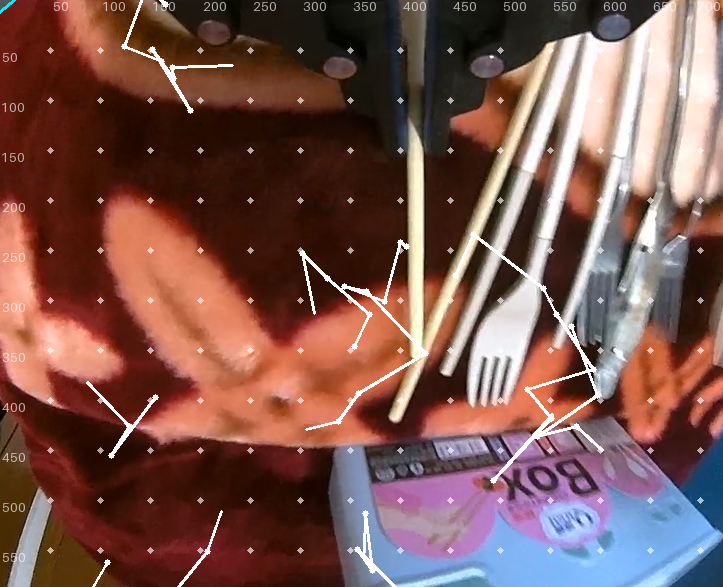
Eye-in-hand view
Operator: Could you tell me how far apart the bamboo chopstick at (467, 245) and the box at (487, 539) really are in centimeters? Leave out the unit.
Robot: 12.0
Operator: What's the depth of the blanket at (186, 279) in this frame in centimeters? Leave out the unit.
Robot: 13.5
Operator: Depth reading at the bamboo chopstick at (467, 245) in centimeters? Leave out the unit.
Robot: 14.1
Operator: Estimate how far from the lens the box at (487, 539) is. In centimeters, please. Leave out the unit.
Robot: 14.1
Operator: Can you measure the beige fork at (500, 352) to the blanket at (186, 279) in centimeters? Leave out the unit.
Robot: 12.9
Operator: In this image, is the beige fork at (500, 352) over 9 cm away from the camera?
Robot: yes
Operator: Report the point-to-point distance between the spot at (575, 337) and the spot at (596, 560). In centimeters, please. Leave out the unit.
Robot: 10.7
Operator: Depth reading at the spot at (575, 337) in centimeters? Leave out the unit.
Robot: 17.5
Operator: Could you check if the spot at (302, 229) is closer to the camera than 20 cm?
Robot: yes
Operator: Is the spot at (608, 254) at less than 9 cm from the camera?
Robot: no
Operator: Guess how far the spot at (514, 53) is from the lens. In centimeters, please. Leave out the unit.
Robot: 6.2
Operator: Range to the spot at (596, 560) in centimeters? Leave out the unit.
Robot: 12.5
